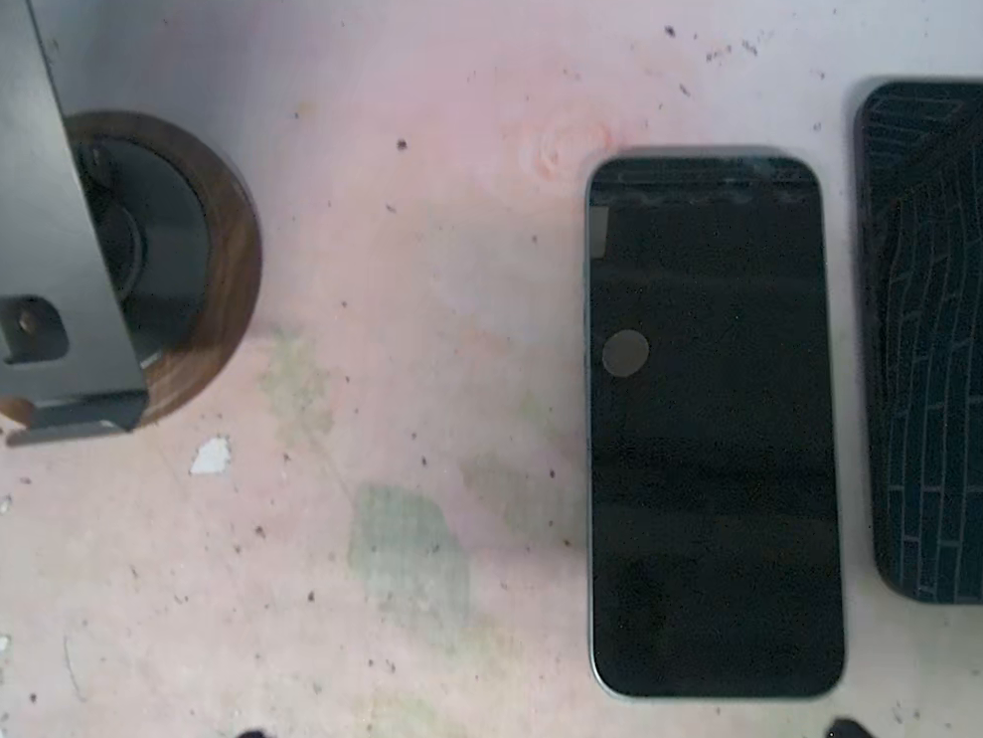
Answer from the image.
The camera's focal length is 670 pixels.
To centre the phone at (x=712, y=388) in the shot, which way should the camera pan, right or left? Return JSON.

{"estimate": "right"}

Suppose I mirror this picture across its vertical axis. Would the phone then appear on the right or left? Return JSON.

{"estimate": "left"}

